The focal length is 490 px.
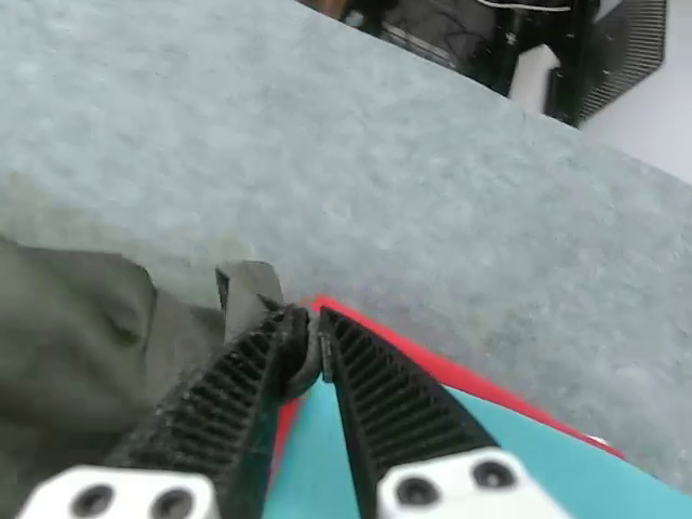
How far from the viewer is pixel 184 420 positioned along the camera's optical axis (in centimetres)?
9.1

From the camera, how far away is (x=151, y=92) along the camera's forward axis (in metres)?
0.262

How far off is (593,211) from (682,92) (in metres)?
0.638

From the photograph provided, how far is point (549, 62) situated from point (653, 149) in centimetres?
38.8

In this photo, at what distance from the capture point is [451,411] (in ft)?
0.308

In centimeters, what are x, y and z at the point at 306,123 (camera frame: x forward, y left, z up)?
(28.0, 1.9, 7.4)

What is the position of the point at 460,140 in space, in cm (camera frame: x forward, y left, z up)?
(30.3, -7.4, 7.0)

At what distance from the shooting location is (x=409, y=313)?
26.5cm

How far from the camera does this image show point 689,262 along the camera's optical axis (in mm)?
323

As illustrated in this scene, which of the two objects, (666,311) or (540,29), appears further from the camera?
(540,29)

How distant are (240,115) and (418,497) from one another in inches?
9.27

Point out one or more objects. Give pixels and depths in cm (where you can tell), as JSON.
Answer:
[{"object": "dark shirt", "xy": [76, 346]}, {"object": "teal shirt", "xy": [541, 455], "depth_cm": 20.4}, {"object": "red shirt", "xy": [433, 369]}]

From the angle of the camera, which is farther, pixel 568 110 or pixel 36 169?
pixel 568 110

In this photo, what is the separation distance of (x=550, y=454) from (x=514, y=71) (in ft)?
3.534

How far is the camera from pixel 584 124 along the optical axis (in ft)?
3.278

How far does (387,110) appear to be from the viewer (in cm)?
29.5

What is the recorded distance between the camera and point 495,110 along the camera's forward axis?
31.5 centimetres

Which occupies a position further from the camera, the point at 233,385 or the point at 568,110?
the point at 568,110
